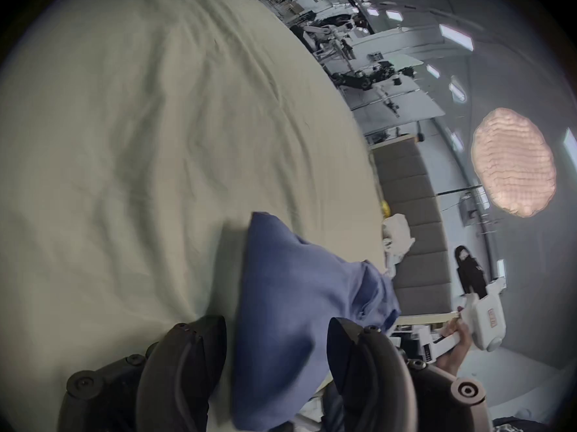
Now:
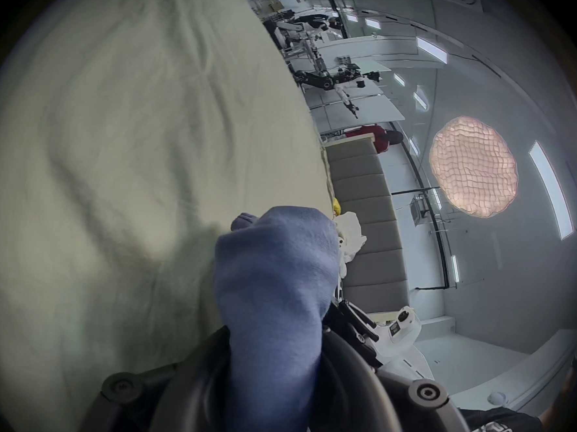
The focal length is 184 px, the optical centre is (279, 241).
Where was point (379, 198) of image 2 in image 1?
[426, 199]
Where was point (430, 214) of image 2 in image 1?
[477, 214]
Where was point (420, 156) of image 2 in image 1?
[464, 152]
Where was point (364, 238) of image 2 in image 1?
[412, 240]
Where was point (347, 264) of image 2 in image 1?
[396, 265]
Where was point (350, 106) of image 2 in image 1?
[390, 104]
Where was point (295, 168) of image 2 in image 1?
[349, 175]
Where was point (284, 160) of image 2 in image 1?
[339, 168]
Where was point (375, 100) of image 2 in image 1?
[413, 97]
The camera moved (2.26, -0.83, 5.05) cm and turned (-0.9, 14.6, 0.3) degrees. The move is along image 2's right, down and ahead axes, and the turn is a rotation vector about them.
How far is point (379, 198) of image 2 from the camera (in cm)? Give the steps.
In image 1: (426, 199)
Lens distortion: too large to triangulate
Estimated depth ≈ 93.2 cm
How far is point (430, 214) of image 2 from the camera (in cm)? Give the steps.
In image 1: (477, 214)
Lens distortion: too large to triangulate
Estimated depth ≈ 444.8 cm
